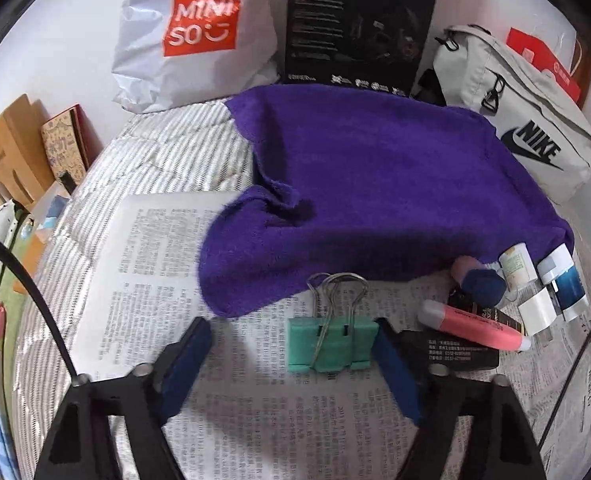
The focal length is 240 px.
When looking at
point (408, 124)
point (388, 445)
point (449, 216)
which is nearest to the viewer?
point (388, 445)

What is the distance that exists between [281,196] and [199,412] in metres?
0.124

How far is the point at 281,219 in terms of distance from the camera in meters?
0.118

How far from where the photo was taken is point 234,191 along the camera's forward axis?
0.571ft

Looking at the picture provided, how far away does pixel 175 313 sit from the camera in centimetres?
11.6

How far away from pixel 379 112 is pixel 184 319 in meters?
0.278

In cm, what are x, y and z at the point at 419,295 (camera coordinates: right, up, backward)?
(7.7, -3.3, -13.3)

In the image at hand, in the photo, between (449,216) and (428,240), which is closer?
(428,240)

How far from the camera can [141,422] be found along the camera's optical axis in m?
0.041

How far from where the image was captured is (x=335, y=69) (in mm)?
296

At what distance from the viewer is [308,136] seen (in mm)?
214

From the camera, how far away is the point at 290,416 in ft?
0.299

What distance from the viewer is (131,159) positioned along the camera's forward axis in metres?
0.203

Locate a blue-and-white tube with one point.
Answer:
(567,286)

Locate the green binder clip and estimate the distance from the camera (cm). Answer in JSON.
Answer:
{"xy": [331, 343], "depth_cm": 10.1}

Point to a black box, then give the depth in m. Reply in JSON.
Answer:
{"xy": [453, 349], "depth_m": 0.103}

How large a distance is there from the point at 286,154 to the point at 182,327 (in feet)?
0.491

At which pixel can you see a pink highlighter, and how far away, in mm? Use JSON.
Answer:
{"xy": [476, 327], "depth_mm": 101}

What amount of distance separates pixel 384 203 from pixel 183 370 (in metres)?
0.161

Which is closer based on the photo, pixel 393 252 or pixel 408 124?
pixel 393 252

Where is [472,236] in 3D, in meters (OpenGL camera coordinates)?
(0.106, 0.004, -0.117)

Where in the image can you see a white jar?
(518, 268)

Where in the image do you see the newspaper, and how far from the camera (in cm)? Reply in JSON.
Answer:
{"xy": [255, 416], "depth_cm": 9.0}
